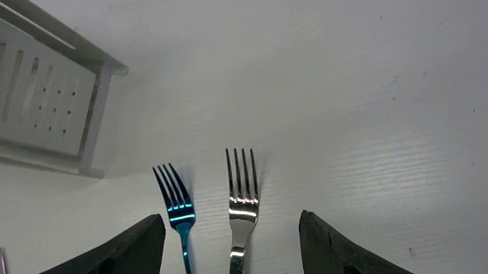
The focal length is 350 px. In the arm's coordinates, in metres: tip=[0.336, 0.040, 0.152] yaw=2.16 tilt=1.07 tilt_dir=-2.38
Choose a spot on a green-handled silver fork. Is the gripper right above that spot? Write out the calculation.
Green-handled silver fork: pixel (240, 218)
Going straight down, the gripper lands at: (288, 227)
Gap right in the image ≈ -0.038 m
Gap up in the image ≈ 0.008 m
Image right, in the arm's axes = (cos(yaw), sin(yaw)) = (cos(2.16), sin(2.16)) = (-0.556, 0.831)
Image up, in the arm's axes = (-sin(yaw), cos(yaw)) = (-0.831, -0.556)
Move = gap right · image right + gap up · image up = -0.038 · (-0.556, 0.831) + 0.008 · (-0.831, -0.556) = (0.014, -0.036) m
Target = tip + move = (0.336, 0.040) + (0.014, -0.036) = (0.350, 0.004) m
Length of the move = √(0.014² + (-0.036)²) = 0.039 m
Lined up (within 0.02 m)? 0.039 ≥ 0.02, so no
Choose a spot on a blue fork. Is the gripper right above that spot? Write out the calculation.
Blue fork: pixel (179, 218)
Going straight down, the gripper lands at: (288, 227)
Gap right in the image ≈ -0.091 m
Gap up in the image ≈ 0.010 m
Image right, in the arm's axes = (cos(yaw), sin(yaw)) = (cos(2.16), sin(2.16)) = (-0.556, 0.831)
Image up, in the arm's axes = (-sin(yaw), cos(yaw)) = (-0.831, -0.556)
Move = gap right · image right + gap up · image up = -0.091 · (-0.556, 0.831) + 0.010 · (-0.831, -0.556) = (0.042, -0.081) m
Target = tip + move = (0.336, 0.040) + (0.042, -0.081) = (0.378, -0.041) m
Length of the move = √(0.042² + (-0.081)²) = 0.091 m
Lined up (within 0.02 m)? 0.091 ≥ 0.02, so no
